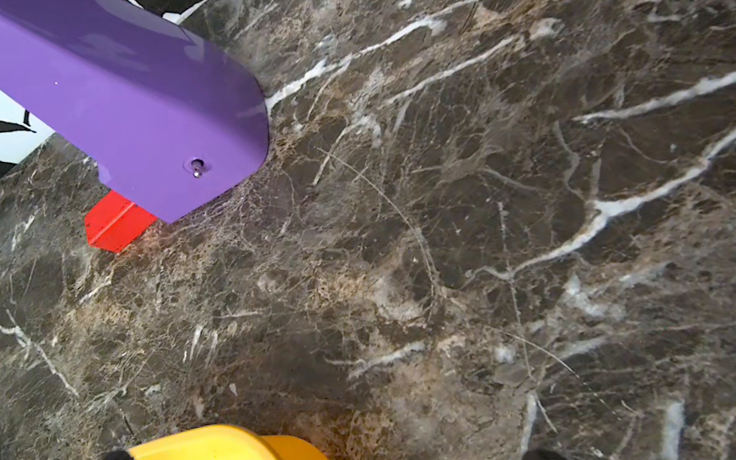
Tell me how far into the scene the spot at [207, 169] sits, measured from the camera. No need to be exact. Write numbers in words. thirty centimetres
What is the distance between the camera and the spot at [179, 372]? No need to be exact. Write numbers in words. thirty centimetres
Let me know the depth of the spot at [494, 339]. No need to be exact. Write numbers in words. twenty-three centimetres
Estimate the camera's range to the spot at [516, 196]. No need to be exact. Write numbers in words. twenty-four centimetres
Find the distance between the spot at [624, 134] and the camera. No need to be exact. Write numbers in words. twenty-three centimetres
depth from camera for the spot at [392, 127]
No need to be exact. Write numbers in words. twenty-eight centimetres
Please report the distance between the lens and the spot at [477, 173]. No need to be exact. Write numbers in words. twenty-five centimetres
